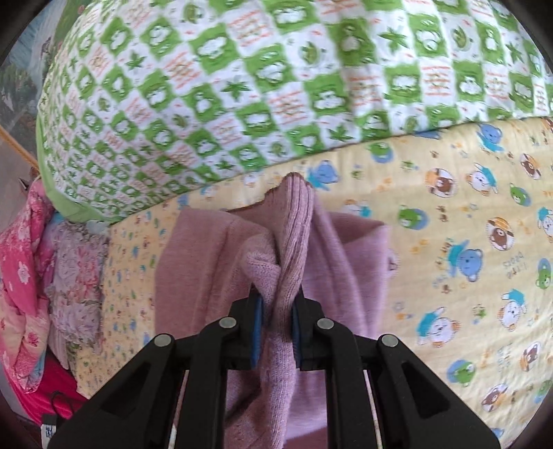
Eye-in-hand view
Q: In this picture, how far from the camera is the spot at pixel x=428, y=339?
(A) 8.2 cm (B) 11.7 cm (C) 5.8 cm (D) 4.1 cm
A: B
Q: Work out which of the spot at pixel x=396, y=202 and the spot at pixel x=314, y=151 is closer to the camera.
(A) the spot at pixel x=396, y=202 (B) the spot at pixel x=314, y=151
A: A
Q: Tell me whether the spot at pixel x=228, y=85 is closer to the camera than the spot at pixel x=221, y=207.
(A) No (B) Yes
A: B
